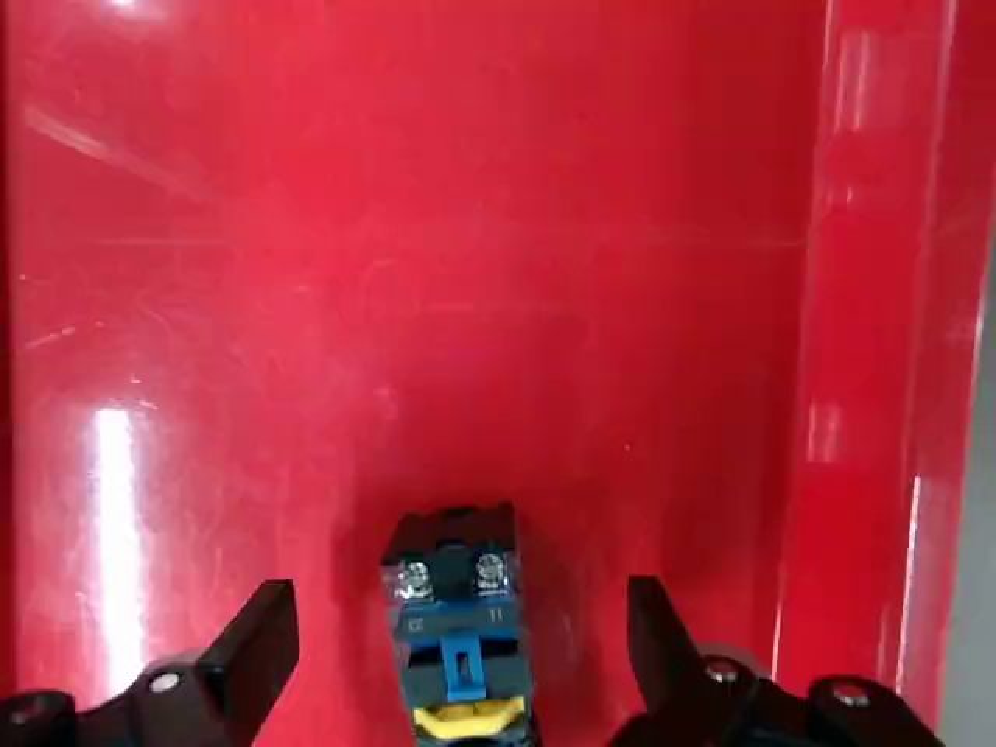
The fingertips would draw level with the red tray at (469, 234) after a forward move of 0.01 m.
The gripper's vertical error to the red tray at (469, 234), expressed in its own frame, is 0.09 m up.
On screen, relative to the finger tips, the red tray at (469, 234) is higher.
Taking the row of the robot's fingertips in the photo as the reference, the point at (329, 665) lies below it.
